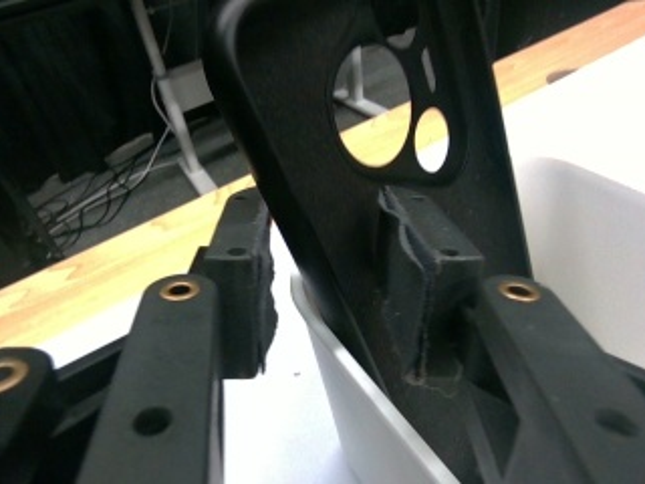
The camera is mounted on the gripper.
Input: Which one is more in the foreground, pixel [373, 277] or pixel [244, 47]?
Output: pixel [244, 47]
Input: Which one is more in the foreground, pixel [190, 341] or pixel [379, 275]?
Output: pixel [190, 341]
Input: Which one is more in the foreground, pixel [432, 287] or pixel [448, 174]?
Output: pixel [432, 287]
Input: How far apart, point to point, are pixel [379, 275] and pixel [373, 277]? [centimeters] Digits only.
Output: 0.2
Input: Next, the distance between pixel [232, 79] and pixel [244, 47]. [centimeters] Digits only.
Output: 0.7
Input: Find the distance between pixel [232, 79] and the camera. [centimeters] Digits only.
Output: 8.0
Input: Length of the straight line joining pixel [432, 287] and pixel [190, 341]? [centimeters] Digits only.
Output: 4.2
